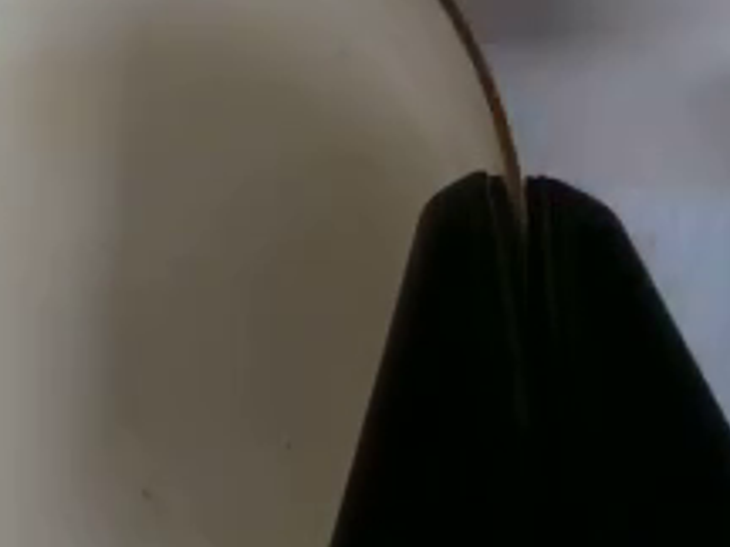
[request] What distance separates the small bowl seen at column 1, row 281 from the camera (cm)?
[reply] 17.3cm
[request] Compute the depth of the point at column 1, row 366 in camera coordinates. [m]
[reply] 0.172m
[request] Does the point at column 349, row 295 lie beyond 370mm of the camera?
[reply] no
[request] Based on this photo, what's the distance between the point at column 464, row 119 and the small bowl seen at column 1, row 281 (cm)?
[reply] 8.0cm
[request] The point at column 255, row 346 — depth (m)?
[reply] 0.164m
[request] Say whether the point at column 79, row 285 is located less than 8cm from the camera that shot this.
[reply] no
